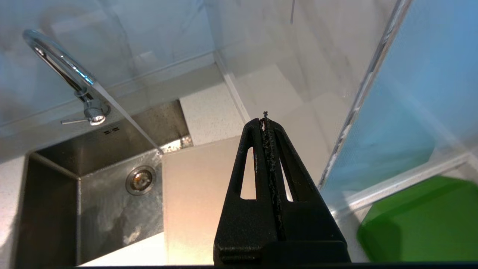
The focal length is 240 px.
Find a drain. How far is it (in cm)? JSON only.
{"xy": [142, 176], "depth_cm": 91.6}
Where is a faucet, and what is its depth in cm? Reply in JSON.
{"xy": [78, 77], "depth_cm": 55.1}
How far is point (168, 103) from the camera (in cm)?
83.7
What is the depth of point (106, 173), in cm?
95.2
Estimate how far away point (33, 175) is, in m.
0.80
